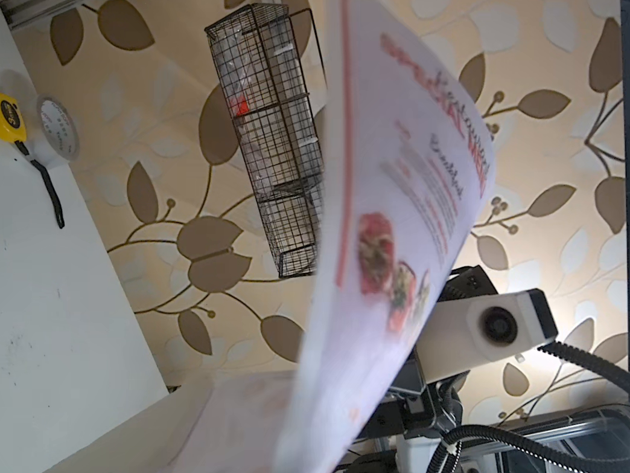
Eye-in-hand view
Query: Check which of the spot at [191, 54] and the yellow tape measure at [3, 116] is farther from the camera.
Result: spot at [191, 54]
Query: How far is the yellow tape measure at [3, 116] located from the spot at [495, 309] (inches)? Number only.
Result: 23.9
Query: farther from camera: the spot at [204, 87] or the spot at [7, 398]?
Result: spot at [204, 87]
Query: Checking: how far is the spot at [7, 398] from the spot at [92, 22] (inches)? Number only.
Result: 23.0
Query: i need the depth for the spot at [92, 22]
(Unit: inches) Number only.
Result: 26.6
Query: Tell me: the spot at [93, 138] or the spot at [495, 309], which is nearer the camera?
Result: spot at [495, 309]
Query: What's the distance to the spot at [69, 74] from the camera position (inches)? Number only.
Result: 27.2
